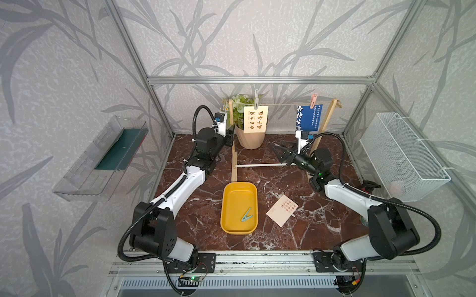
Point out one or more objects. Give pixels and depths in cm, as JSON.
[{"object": "cream postcard red stamps", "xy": [284, 208], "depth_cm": 89.8}, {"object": "yellow plastic tray", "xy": [237, 198], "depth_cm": 92.1}]
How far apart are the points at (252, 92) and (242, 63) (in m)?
0.17
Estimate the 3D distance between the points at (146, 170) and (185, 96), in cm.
46.7
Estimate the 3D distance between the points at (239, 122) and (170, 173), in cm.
48.3
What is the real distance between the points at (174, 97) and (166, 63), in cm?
19.4
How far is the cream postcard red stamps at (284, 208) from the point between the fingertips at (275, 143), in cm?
34.4
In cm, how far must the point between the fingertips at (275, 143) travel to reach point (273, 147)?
4.5
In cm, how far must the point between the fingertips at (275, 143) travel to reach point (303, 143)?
11.9
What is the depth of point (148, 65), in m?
0.91
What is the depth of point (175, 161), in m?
1.08
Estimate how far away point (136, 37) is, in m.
0.82
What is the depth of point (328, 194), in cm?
62.7
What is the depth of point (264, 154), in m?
1.12
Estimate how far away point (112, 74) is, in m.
0.76
